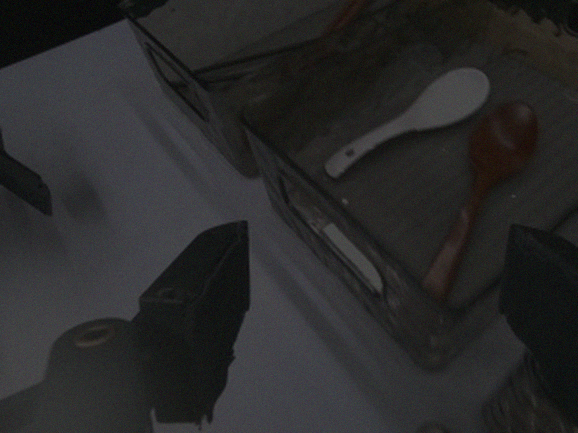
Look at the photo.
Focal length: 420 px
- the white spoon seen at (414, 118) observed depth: 29.0 centimeters
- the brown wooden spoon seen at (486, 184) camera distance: 24.6 centimeters
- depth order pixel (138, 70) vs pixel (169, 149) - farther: Pixel (138, 70)
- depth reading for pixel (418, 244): 24.5 centimeters
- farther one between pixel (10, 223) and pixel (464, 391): Pixel (10, 223)
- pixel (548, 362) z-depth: 7.7 centimeters
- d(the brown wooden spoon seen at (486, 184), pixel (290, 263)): 12.9 centimeters
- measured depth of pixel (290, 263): 25.5 centimeters
